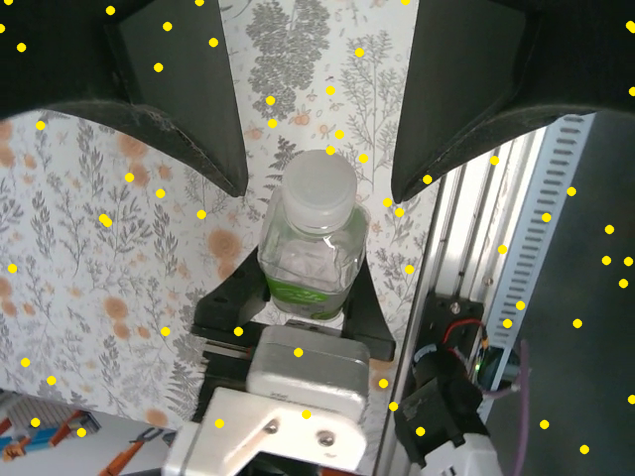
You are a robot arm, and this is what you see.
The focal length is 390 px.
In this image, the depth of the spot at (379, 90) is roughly 41.7cm.
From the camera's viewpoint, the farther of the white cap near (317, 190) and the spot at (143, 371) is the spot at (143, 371).
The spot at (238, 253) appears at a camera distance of 52.1cm.
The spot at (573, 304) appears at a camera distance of 46.4cm.
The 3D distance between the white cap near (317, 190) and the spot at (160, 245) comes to 43.2cm.
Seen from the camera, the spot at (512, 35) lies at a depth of 6.3cm.
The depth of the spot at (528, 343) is 49.4cm.
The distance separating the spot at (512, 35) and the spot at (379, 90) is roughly 37.8cm.
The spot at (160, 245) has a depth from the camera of 53.8cm.
